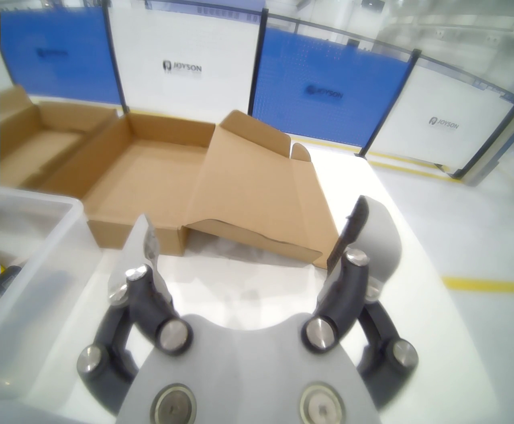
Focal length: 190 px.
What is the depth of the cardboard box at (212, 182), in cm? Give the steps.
Physical size ≈ 49.1 cm
Endpoints: (58, 170), (322, 192)
Size in pixels = √((322 − 58)² + (192 − 170)²) = 265 px
Distance = focal length × physical size ÷ size in pixels = 190 × 49.1 ÷ 265 = 35.2 cm
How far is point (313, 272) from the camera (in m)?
0.302
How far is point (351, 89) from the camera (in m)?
1.997
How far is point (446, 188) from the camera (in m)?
2.383
